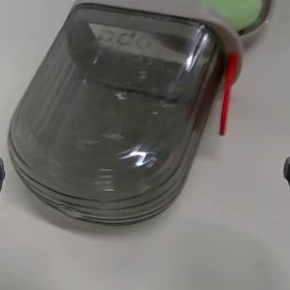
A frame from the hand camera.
Estimate the distance between the camera and the spot at pixel column 156, row 33. Report lengths in cm. Answer: 15
How much distance separates the camera from the spot at pixel column 193, row 269? Report lengths in cm. Answer: 13
How much distance separates the camera from the spot at pixel column 187, row 125? Report lengths in cm. Answer: 15
At what distance from the camera does the spot at pixel column 71, row 34 appear? Report lengths in cm. Answer: 16
